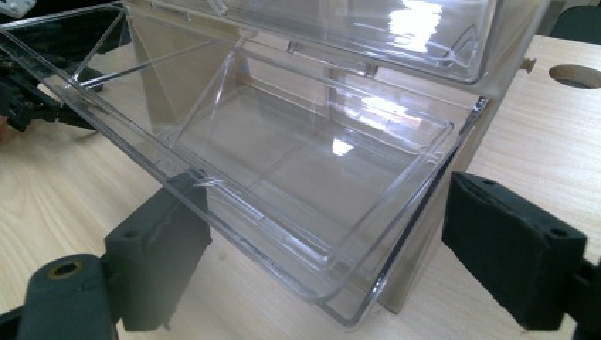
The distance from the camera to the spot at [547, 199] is 9 in.
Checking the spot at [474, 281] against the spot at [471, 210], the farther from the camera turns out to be the spot at [474, 281].
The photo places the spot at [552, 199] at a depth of 9 in.
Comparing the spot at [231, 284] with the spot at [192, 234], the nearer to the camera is the spot at [192, 234].
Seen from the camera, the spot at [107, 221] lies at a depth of 10 in.
